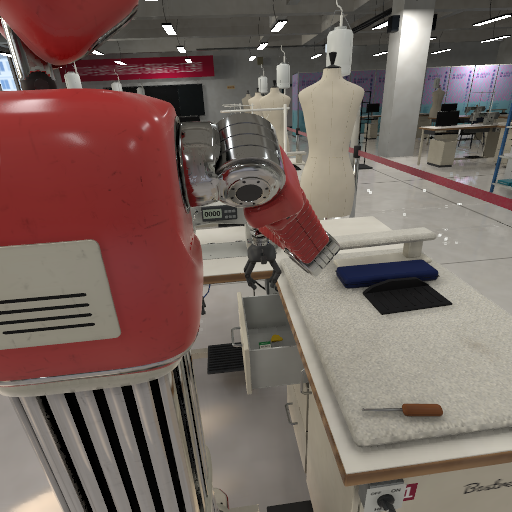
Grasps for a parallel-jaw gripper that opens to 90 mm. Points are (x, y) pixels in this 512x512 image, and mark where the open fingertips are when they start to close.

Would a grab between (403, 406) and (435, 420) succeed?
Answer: No

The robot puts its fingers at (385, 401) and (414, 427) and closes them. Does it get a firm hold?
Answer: Yes

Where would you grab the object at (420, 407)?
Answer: [[398, 405], [404, 421]]

